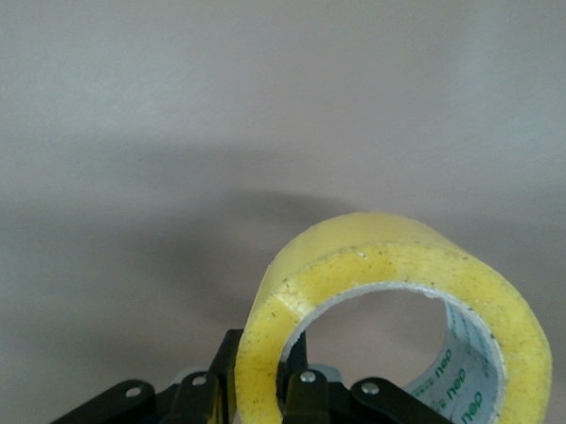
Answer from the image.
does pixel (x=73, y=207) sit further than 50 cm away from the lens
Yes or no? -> No.
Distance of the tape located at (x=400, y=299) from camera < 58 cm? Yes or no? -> Yes.
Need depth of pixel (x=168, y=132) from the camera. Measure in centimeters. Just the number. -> 29.3
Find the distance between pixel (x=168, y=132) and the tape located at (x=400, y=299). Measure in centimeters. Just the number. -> 22.6
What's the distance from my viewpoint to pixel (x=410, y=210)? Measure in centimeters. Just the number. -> 27.2
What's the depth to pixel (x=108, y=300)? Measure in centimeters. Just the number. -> 33.0
